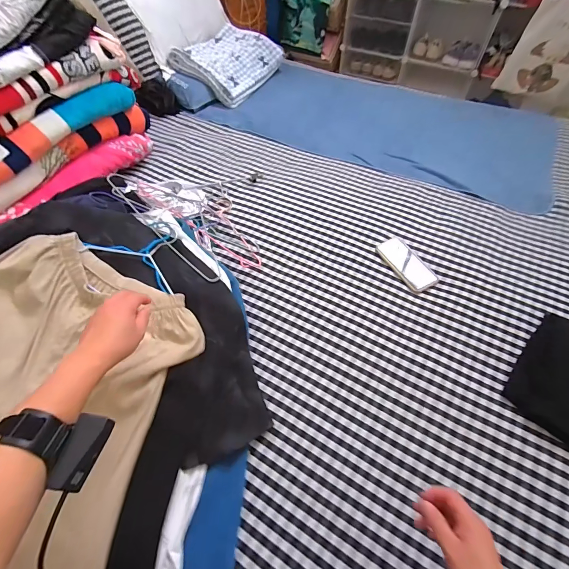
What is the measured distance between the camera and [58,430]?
13.09 inches

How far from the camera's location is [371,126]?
1207 millimetres

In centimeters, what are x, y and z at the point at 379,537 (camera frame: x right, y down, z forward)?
(15.4, 40.8, 51.3)

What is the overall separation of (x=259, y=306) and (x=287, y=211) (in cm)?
33.2

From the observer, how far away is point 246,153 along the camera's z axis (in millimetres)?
1124

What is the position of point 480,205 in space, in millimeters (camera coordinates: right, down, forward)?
(572, -230, 927)

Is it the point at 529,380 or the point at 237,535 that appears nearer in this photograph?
the point at 237,535

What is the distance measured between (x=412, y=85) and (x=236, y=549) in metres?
2.293

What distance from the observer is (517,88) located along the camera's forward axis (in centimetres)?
158.9

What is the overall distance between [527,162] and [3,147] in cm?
152.9

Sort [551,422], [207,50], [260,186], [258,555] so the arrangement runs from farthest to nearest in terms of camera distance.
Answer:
[207,50], [260,186], [551,422], [258,555]

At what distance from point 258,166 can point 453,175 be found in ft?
2.130

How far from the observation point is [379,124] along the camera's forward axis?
1.233 meters

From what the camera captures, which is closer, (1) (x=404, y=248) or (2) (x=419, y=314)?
(2) (x=419, y=314)

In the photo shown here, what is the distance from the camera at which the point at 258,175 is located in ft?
3.445

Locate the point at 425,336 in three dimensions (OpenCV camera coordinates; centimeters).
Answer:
(31.6, 11.7, 70.9)

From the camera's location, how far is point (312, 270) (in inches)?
32.66

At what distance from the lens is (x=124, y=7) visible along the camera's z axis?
1.171 meters

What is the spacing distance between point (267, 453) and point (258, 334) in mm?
247

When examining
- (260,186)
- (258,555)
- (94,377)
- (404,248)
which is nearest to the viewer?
(94,377)

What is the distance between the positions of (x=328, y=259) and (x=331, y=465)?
0.480 metres

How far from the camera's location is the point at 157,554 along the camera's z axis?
47.1 cm

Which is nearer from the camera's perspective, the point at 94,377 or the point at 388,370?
the point at 94,377
